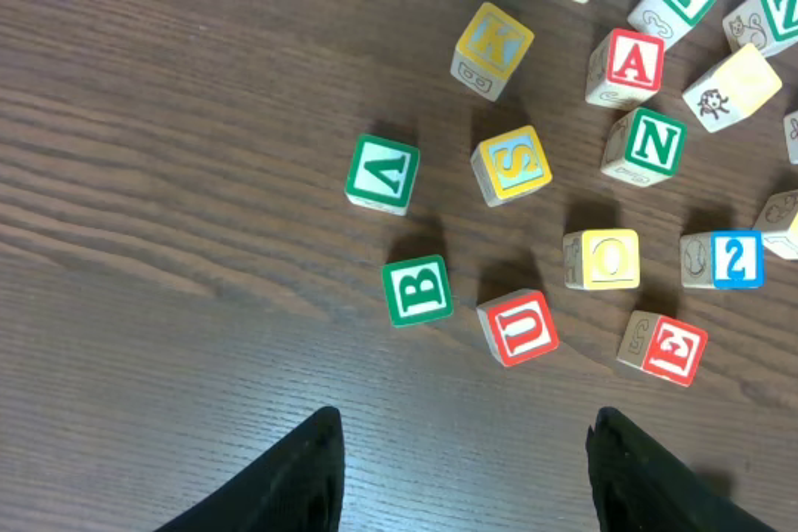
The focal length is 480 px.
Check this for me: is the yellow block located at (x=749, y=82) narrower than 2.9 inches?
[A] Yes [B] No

A

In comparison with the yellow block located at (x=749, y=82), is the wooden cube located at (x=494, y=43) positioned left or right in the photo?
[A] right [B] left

B

